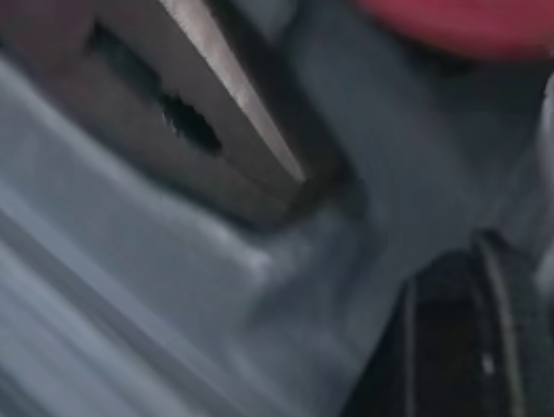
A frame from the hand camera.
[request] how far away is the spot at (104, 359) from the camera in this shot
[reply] approximately 4.2 inches
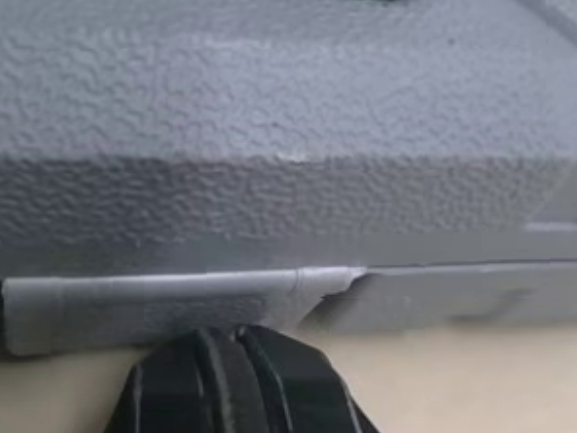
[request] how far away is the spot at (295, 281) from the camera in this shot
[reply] approximately 3.3 inches
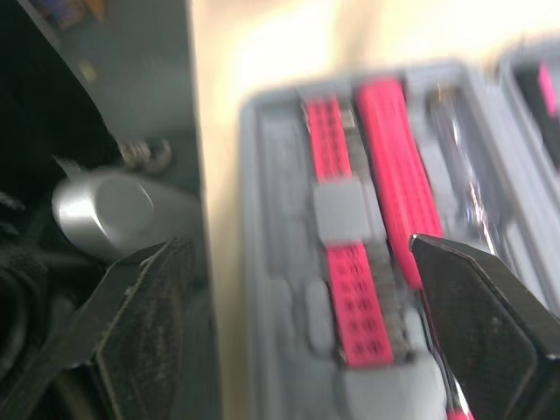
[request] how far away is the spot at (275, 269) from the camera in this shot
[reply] approximately 5.8 inches
